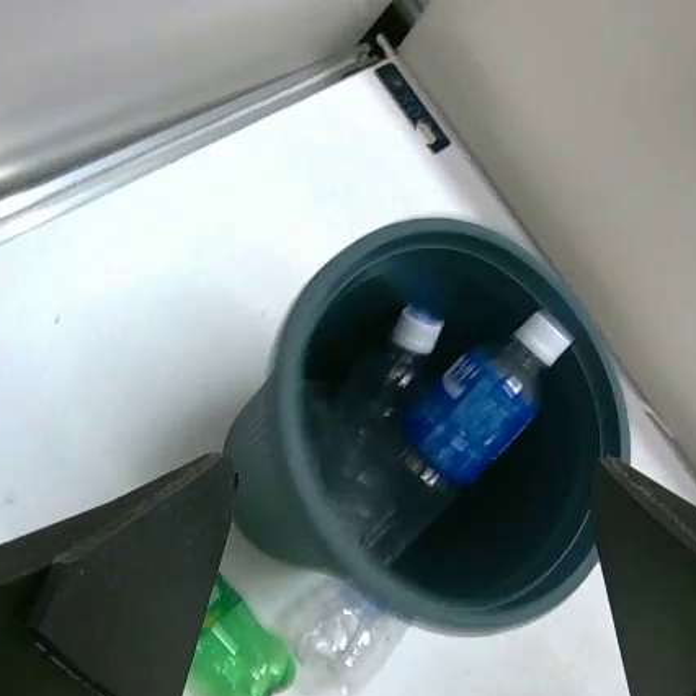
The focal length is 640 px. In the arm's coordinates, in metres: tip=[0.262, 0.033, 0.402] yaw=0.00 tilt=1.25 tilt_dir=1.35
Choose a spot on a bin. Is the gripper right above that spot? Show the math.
Bin: at (579, 356)
Where the gripper would land: (133, 551)
Error right in the image ~ 0.217 m
Error up in the image ~ 0.120 m
Image right, in the arm's axes = (cos(yaw), sin(yaw)) = (cos(0.00), sin(0.00)) = (1.000, 0.000)
Image up, in the arm's axes = (-sin(yaw), cos(yaw)) = (0.000, 1.000)
Move = error right * image right + error up * image up = 0.217 * (1.000, 0.000) + 0.120 * (0.000, 1.000) = (0.217, 0.120) m
Target = tip + move = (0.262, 0.033) + (0.217, 0.120) = (0.479, 0.153) m
Distance to move = sqrt(0.217**2 + 0.120**2) = 0.248 m
Lined up (within 0.02 m)? 0.248 >= 0.02, so no
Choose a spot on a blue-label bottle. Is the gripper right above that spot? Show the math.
Blue-label bottle: at (476, 410)
Where the gripper would land: (133, 551)
Error right in the image ~ 0.149 m
Error up in the image ~ 0.079 m
Image right, in the arm's axes = (cos(yaw), sin(yaw)) = (cos(0.00), sin(0.00)) = (1.000, 0.000)
Image up, in the arm's axes = (-sin(yaw), cos(yaw)) = (0.000, 1.000)
Move = error right * image right + error up * image up = 0.149 * (1.000, 0.000) + 0.079 * (0.000, 1.000) = (0.149, 0.079) m
Target = tip + move = (0.262, 0.033) + (0.149, 0.079) = (0.411, 0.112) m
Distance to move = sqrt(0.149**2 + 0.079**2) = 0.169 m
Lined up (within 0.02 m)? 0.169 >= 0.02, so no
